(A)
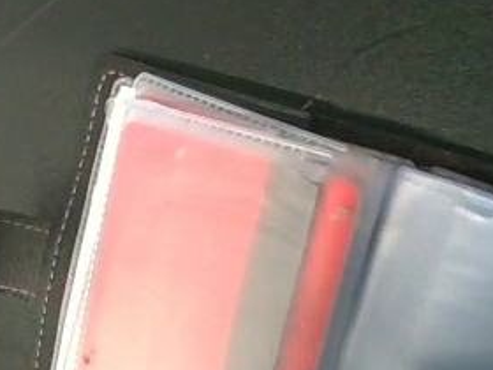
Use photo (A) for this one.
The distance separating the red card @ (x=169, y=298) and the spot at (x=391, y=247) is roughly 4.6 centimeters.
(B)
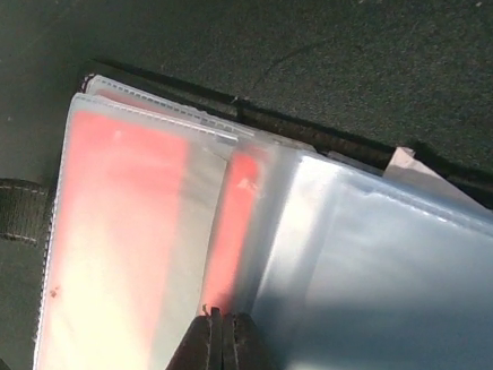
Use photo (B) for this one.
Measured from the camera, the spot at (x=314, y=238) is 8.4 centimeters away.
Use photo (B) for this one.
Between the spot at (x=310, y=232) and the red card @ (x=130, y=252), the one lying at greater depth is the red card @ (x=130, y=252).
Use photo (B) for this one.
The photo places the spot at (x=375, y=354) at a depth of 7.8 centimeters.
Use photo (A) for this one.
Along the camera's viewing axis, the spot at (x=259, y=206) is 12.1 centimeters out.
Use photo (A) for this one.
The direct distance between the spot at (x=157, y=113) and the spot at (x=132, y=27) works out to 2.7 centimeters.
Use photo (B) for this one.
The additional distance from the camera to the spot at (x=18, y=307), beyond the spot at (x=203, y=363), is 8.5 centimeters.
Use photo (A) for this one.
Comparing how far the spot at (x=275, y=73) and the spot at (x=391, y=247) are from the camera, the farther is the spot at (x=275, y=73).
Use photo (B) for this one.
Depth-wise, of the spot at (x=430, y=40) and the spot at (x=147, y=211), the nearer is the spot at (x=430, y=40).
